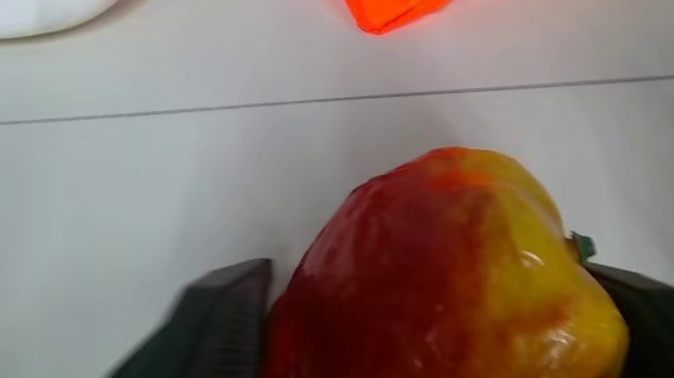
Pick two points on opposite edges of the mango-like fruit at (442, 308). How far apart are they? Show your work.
True size ≈ 5.5 cm
Edges: (272, 308), (615, 308)
Size in the image = 615 − 272 = 343 px
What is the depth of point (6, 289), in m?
0.12
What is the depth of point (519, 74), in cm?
16.7
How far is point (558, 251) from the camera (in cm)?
7.3
